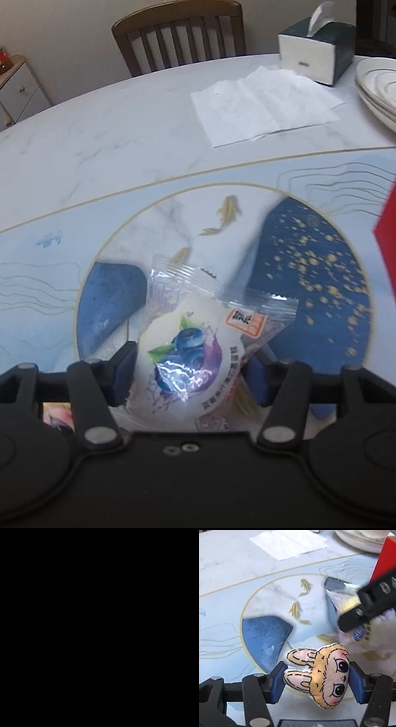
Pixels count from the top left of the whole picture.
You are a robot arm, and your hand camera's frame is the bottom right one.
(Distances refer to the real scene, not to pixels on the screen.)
### what is distance between the point at (386, 643) and the point at (333, 534)
Best guess: 482 millimeters.

### From where this photo was taken, how far away is the point at (201, 690)?
Approximately 86 millimeters.

### Which is closer to the camera if you compare the point at (238, 554) and the point at (392, 713)?
The point at (392, 713), it seems.

### Check which of the point at (333, 534) and the point at (386, 643) is farther from the camera.
That's the point at (333, 534).

### How far off is the point at (363, 556) from whoever took this picture?
Its depth is about 467 millimeters.

### For this image, determine the depth of the point at (258, 666).
I'd estimate 226 millimeters.

